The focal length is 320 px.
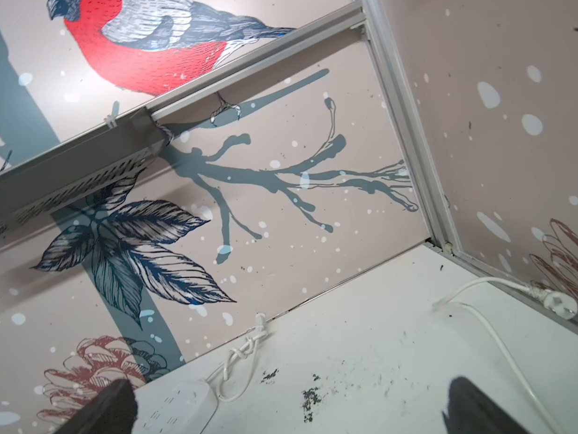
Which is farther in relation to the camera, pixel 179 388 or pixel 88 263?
pixel 88 263

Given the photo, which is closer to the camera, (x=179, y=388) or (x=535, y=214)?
(x=535, y=214)

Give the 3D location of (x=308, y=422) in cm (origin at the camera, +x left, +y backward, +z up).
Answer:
(-2.3, -36.9, -22.1)

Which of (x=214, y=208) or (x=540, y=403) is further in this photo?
(x=214, y=208)

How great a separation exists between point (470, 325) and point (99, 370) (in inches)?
26.43

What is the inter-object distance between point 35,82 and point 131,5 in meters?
0.207

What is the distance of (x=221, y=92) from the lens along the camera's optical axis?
56.9 centimetres

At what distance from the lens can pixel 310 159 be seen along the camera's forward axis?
0.605 m

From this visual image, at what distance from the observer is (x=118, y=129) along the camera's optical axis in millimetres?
409

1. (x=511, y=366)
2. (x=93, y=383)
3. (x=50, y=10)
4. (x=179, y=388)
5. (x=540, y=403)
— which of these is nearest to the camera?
(x=540, y=403)

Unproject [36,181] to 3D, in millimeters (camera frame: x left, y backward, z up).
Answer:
(327, -410, 44)

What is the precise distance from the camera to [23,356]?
2.035 ft

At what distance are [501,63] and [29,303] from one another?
32.45 inches

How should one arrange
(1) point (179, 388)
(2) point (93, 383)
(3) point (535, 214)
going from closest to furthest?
(3) point (535, 214) < (1) point (179, 388) < (2) point (93, 383)

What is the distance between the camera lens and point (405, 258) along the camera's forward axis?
59.0cm

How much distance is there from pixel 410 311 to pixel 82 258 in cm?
58.6

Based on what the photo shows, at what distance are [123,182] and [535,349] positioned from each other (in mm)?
644

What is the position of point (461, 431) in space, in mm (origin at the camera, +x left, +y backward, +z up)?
(-47, -86, -54)

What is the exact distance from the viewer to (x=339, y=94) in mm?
583

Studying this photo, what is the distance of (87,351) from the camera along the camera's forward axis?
0.631 metres

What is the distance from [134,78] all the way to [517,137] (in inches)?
22.88

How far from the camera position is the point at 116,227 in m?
0.599

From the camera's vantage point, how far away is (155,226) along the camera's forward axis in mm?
606
